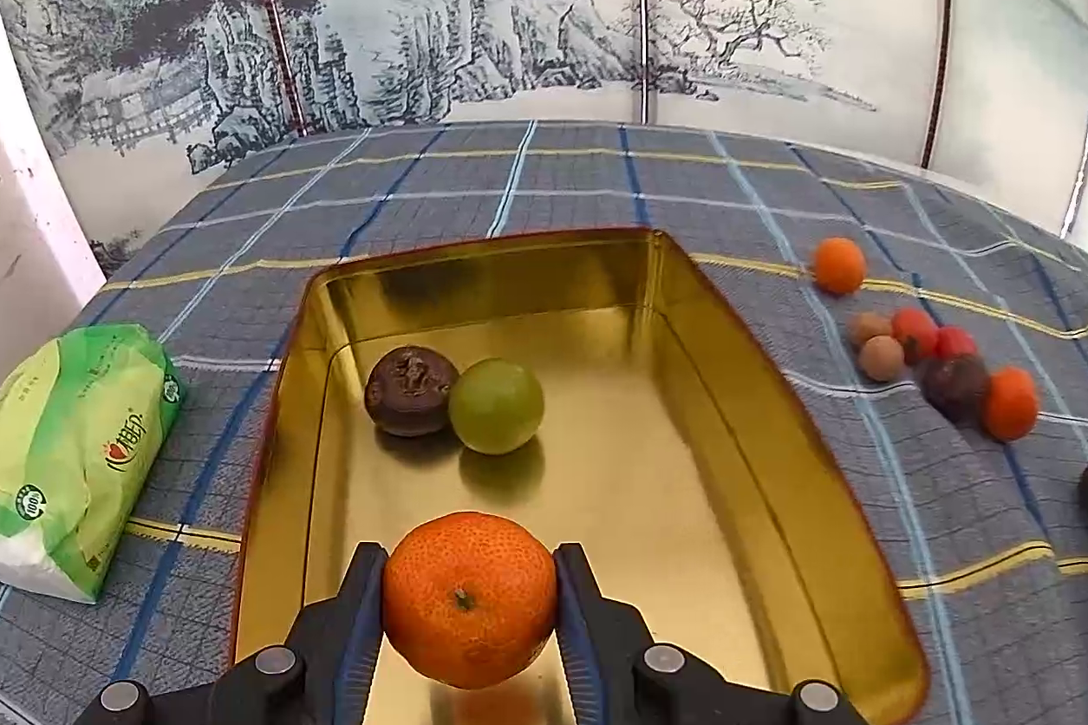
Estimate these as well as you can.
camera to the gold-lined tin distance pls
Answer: 0.166 m
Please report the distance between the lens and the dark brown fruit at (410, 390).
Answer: 0.215 m
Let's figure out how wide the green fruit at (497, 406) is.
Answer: 0.037 m
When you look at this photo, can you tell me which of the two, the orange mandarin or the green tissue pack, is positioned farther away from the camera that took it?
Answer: the green tissue pack
